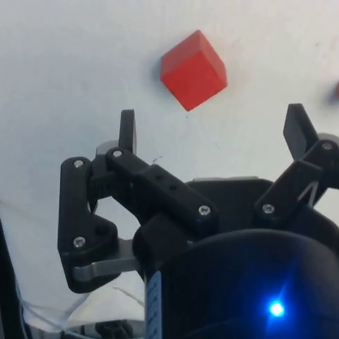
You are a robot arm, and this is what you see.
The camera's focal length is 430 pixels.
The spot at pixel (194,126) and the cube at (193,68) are 4.4 inches apart.
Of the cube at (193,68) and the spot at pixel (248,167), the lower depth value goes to the cube at (193,68).
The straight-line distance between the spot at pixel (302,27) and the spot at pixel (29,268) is 21.5 inches.
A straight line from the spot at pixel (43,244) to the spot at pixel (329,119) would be 17.8 inches long.
